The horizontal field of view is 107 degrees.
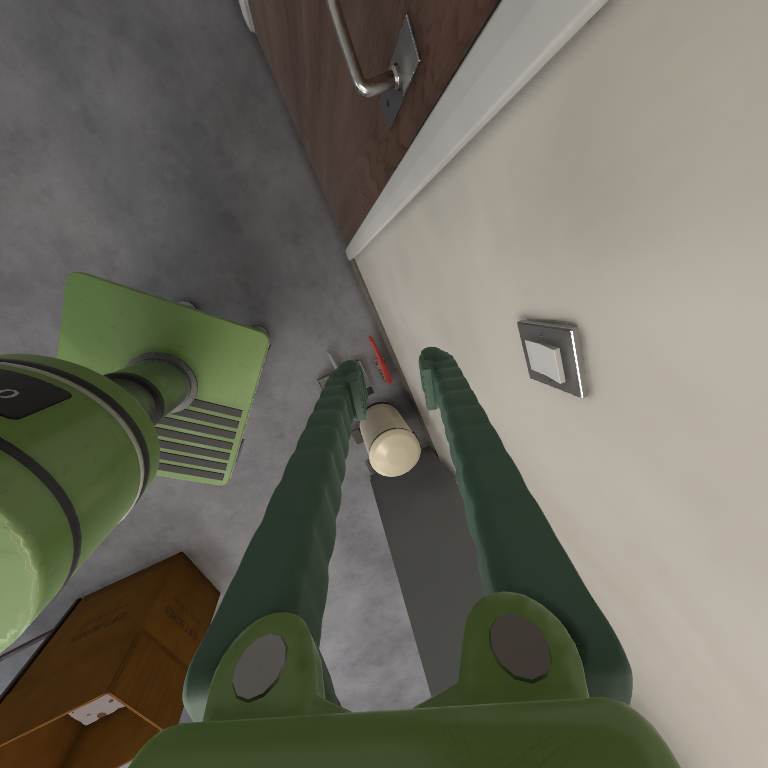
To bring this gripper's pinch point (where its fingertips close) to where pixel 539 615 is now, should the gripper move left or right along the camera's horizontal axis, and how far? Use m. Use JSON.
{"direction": "right", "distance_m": 0.021}

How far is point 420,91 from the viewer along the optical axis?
0.347 m

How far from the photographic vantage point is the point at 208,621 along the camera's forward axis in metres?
1.587

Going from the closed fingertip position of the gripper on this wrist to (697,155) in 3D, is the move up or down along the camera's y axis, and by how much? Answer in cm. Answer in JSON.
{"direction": "up", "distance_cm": 12.3}

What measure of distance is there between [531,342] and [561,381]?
0.058 metres

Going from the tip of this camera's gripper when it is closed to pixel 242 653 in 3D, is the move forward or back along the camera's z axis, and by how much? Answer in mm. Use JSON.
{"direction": "back", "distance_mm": 181}

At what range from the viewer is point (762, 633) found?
25.3cm

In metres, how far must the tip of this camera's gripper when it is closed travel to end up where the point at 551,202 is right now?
0.213

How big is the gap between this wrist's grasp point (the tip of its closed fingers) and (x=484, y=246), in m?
0.253

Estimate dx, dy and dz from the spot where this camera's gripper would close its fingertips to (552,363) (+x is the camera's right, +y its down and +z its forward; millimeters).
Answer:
(184, -19, 86)

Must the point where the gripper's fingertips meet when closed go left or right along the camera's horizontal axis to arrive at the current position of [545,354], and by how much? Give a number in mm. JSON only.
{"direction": "right", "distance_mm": 180}

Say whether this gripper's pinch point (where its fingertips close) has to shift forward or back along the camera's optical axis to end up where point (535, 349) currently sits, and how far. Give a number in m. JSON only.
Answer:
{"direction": "forward", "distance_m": 0.110}

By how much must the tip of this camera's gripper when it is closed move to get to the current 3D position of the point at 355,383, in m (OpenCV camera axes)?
(-0.027, 0.004, -0.035)

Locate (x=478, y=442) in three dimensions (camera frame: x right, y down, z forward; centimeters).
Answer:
(3.6, 2.2, 10.8)

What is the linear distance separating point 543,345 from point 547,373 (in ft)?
0.128

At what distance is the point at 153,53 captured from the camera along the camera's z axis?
1.014 m

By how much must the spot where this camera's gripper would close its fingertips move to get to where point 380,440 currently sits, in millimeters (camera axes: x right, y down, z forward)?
(-23, 258, 1033)

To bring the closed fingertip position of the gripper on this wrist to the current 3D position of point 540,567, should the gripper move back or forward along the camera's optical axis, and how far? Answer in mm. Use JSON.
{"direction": "back", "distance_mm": 172}

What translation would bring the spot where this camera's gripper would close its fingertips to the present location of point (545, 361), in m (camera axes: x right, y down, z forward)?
(0.184, -0.023, 0.101)

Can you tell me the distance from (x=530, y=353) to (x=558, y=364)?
49mm
